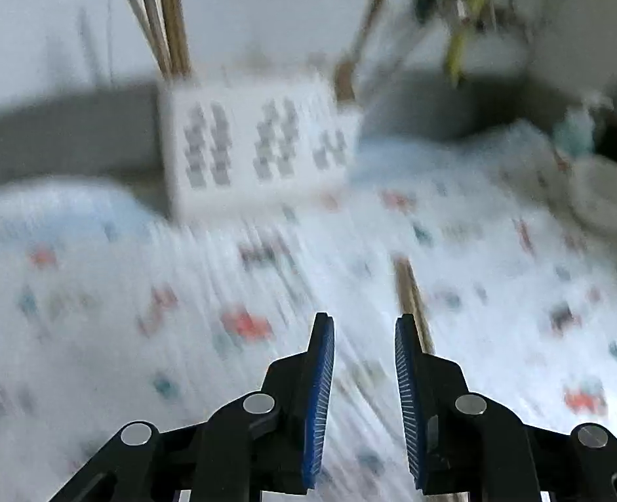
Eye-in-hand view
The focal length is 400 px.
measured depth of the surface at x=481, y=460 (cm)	6.2
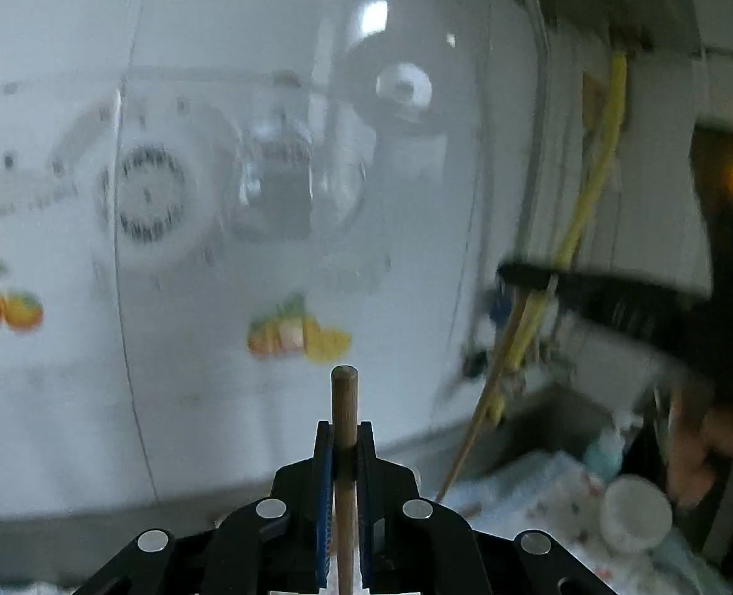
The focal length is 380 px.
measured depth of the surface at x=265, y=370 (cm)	31.3
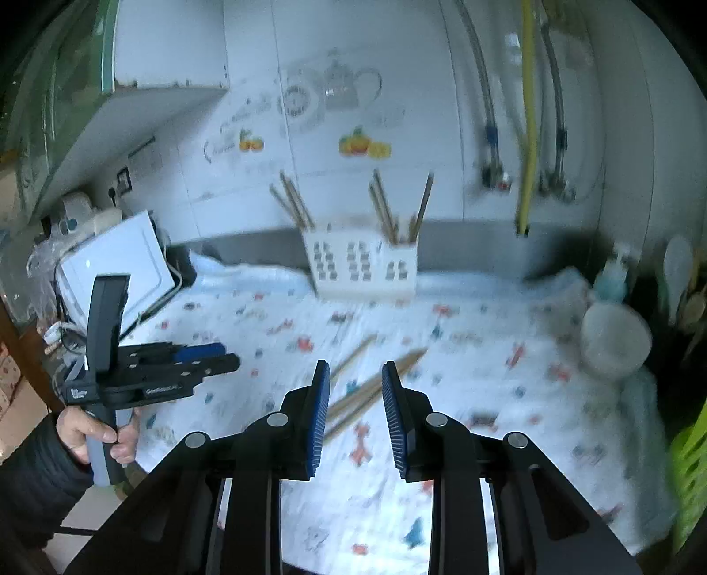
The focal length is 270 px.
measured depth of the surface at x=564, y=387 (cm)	26.1
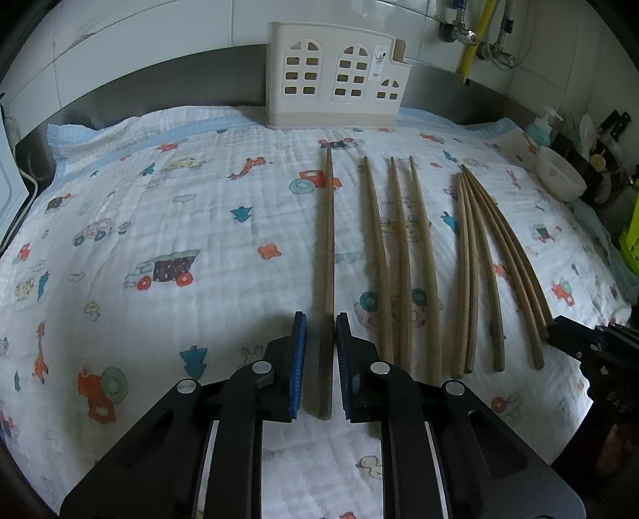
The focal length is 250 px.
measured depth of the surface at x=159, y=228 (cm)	15.9
